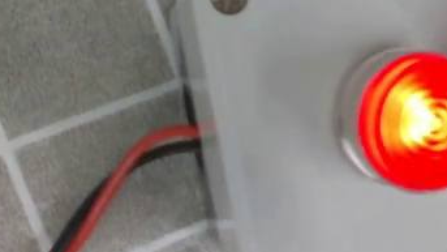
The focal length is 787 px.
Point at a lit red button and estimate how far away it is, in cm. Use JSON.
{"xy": [424, 120], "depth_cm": 13.6}
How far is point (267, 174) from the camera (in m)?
0.145
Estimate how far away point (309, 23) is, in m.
0.145
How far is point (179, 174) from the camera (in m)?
0.208
